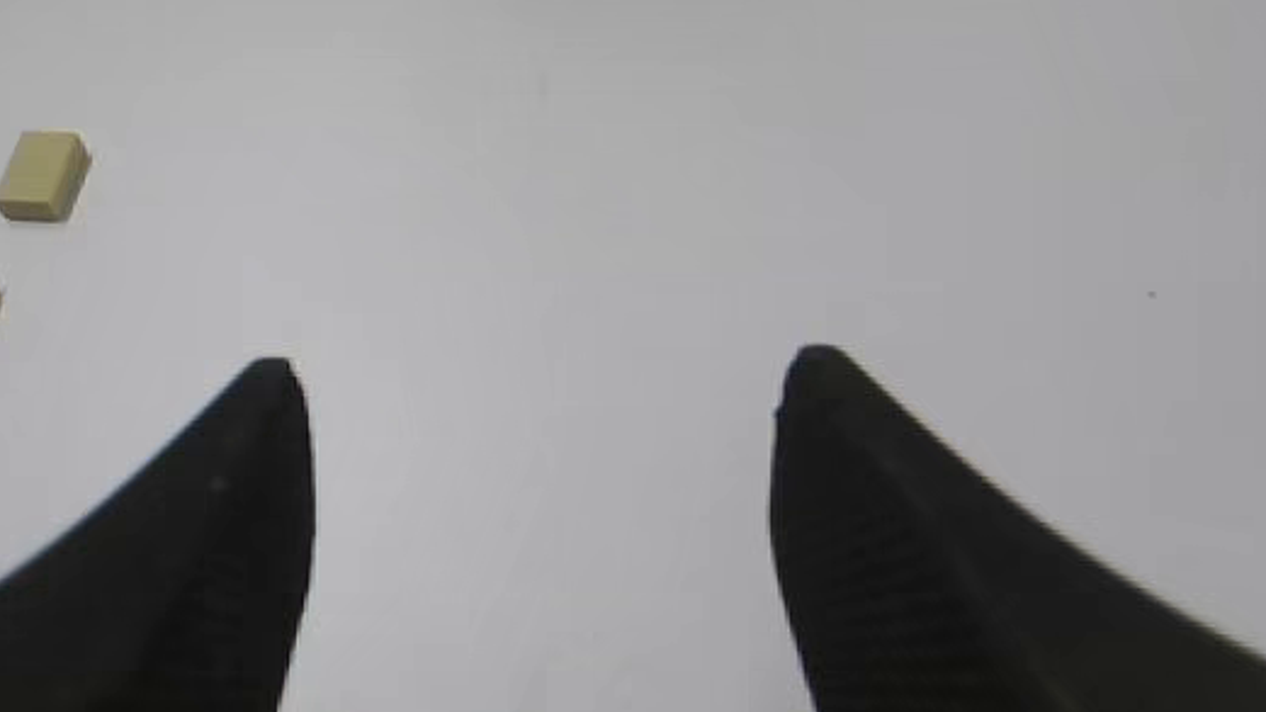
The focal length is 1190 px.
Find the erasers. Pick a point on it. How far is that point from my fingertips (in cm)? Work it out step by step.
Where the fingertips would meet: pixel (547, 448), depth ≈ 12.1 cm
Erasers: pixel (40, 176), depth ≈ 42.1 cm
Ahead = object depth − fingertip depth = 42.1 − 12.1 = 30.0 cm
Right of the fingertips ≈ -18.1 cm
Down from the fingertips ≈ -3.3 cm
Total distance = √(ahead² + right² + down²) = √(30.0² + (-18.1)² + (-3.3)²) = 35.2 cm
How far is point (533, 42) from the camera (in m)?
0.470
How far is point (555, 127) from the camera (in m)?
0.443
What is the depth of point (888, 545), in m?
0.089
